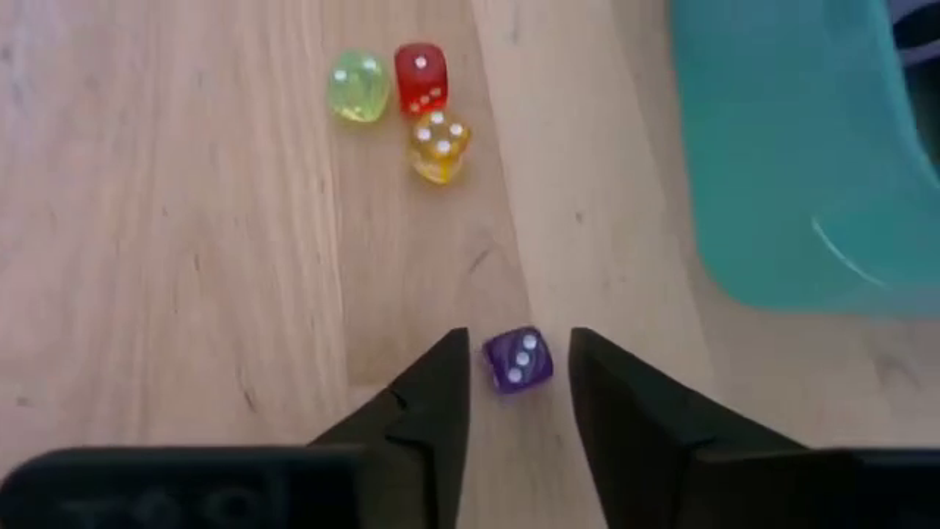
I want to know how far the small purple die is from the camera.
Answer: 11.5 centimeters.
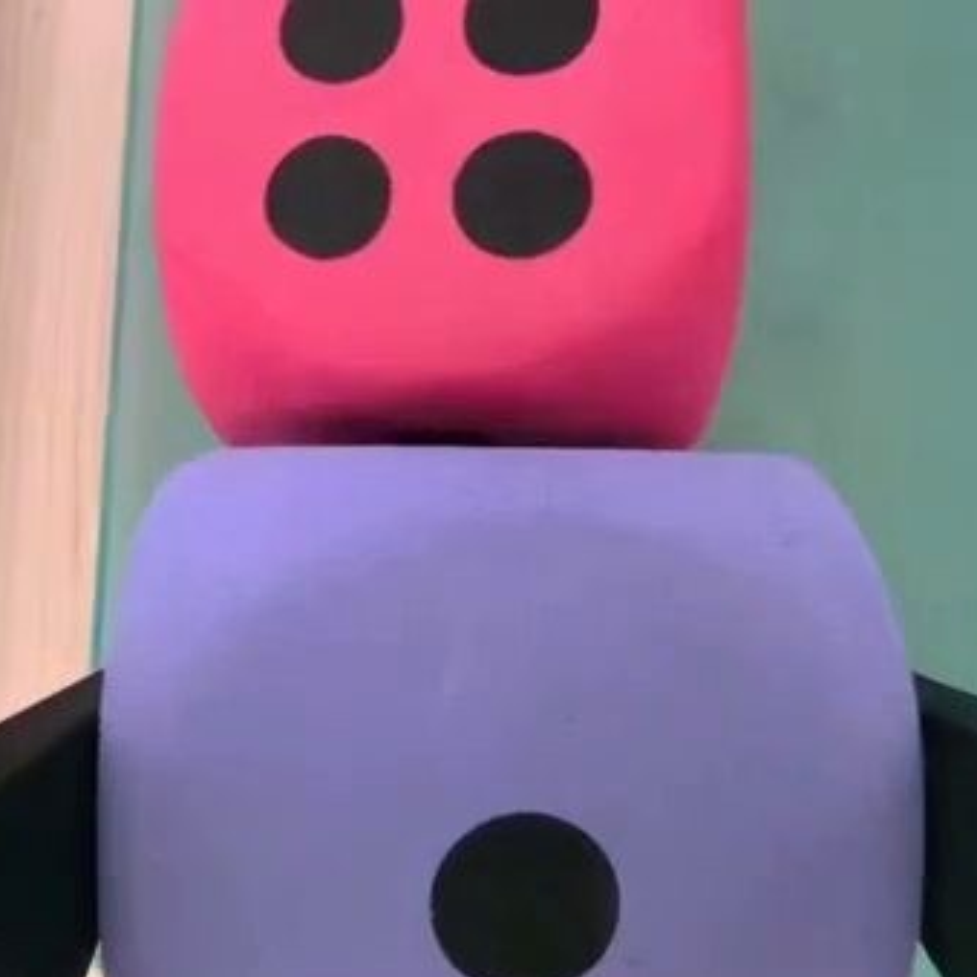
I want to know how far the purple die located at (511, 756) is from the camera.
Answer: 7.5 centimeters.
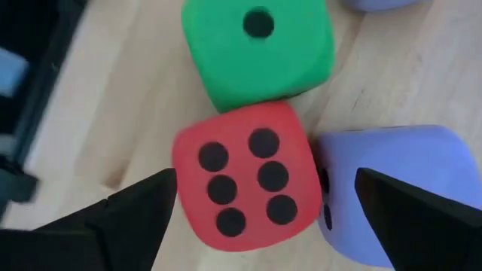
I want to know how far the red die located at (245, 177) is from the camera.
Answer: 13.2 centimeters.
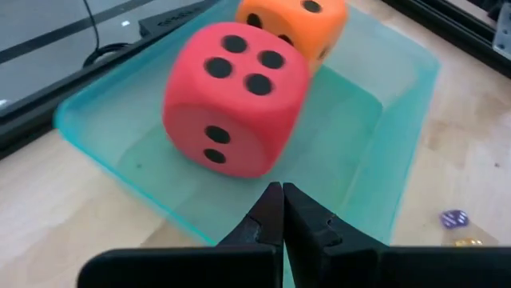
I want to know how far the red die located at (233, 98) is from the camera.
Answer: 13.6 centimeters.
